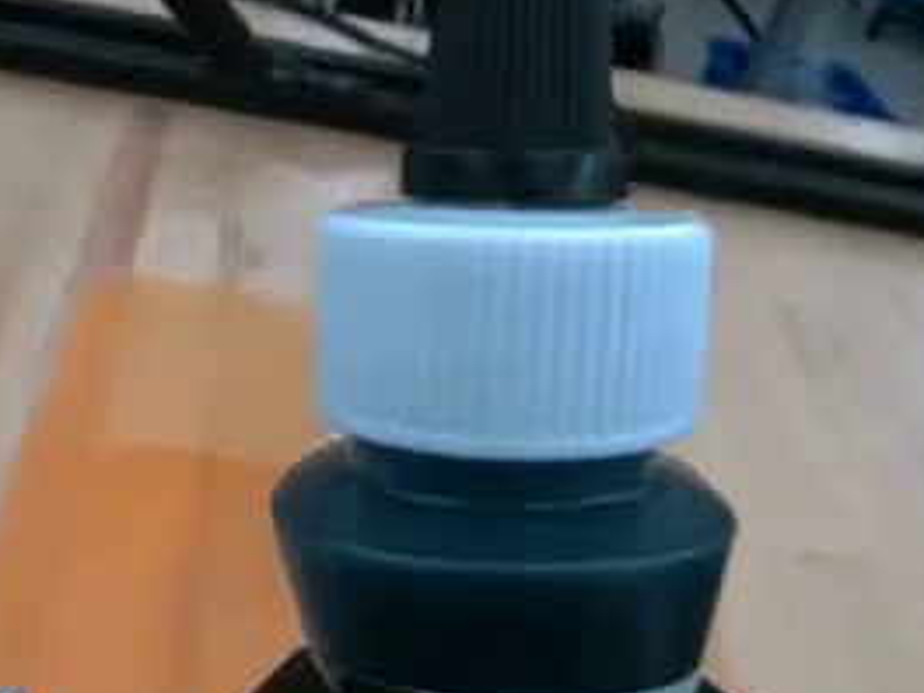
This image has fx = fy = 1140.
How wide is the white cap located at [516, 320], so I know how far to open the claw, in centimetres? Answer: 1.6 cm
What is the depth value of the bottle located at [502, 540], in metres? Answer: 0.074 m
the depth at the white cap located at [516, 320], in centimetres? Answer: 7.2 cm
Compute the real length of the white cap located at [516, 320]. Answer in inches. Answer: 1.0 in
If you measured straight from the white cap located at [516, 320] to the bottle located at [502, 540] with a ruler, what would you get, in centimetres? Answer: 1.4 cm
